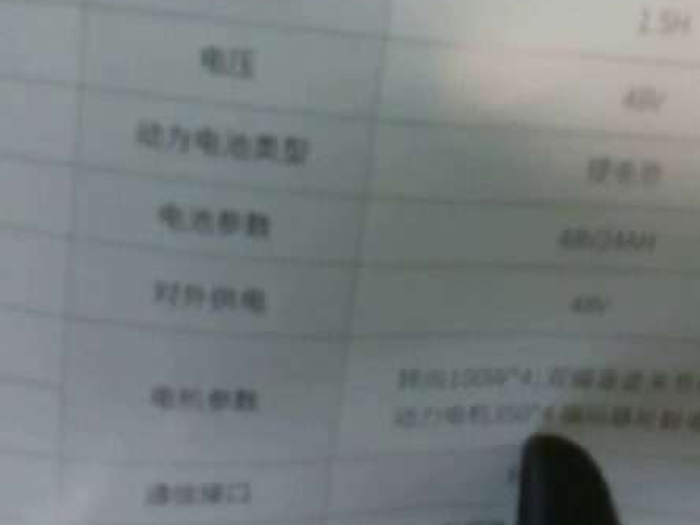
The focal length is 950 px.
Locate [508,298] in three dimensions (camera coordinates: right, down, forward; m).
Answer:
(0.021, 0.005, 0.126)

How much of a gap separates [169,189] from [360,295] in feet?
0.090

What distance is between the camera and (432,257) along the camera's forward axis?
0.123 meters

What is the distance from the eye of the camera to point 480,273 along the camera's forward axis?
12.5 centimetres

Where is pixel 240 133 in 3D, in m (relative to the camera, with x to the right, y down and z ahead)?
(-0.013, -0.016, 0.117)

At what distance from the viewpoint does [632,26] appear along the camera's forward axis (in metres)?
0.120

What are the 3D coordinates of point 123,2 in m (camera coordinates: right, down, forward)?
(-0.027, -0.031, 0.114)

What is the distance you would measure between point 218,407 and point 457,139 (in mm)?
46

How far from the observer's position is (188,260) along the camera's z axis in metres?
0.119

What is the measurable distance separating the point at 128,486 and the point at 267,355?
0.025 meters

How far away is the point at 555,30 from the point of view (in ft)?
0.390

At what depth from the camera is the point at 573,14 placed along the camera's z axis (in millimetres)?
119

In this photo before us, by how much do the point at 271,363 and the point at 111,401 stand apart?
0.021 m

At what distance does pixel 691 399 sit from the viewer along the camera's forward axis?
13.2cm

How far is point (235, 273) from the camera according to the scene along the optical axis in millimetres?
120

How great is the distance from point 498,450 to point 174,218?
0.177 feet

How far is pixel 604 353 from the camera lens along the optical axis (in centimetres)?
13.0

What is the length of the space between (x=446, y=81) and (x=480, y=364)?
38 millimetres
